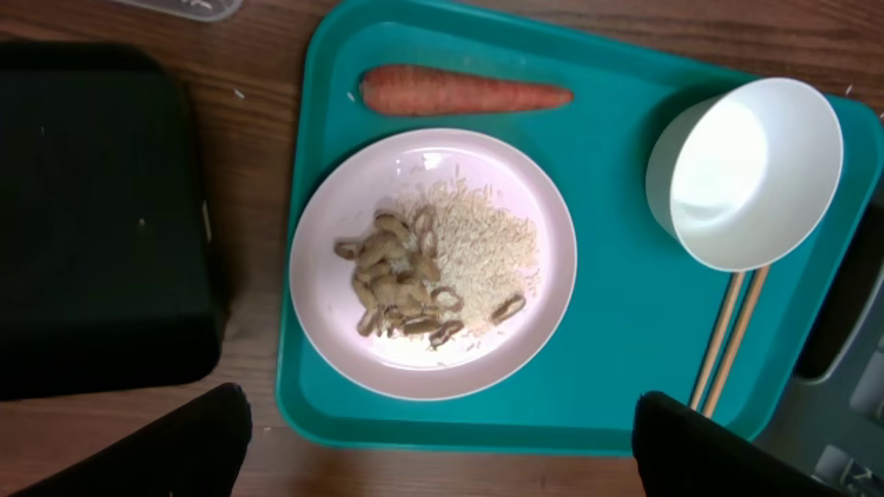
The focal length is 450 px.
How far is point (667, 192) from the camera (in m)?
0.275
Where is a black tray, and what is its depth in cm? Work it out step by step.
Position in the image: (97, 235)
Edges: (111, 46), (111, 390)
Apparent size = 390 - 46 = 344 px
True size ~ 19.6 cm
Distance = focal length * true size / apparent size = 450 * 19.6 / 344 = 25.6 cm
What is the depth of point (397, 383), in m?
0.318
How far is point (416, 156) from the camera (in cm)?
27.5
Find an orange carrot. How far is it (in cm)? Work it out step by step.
Position in the image: (466, 91)
Edges: (361, 90), (568, 90)
Apparent size = 568 - 361 = 207 px
True size ~ 12.5 cm
Distance = focal length * true size / apparent size = 450 * 12.5 / 207 = 27.2 cm
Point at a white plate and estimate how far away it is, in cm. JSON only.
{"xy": [326, 308], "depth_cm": 29.7}
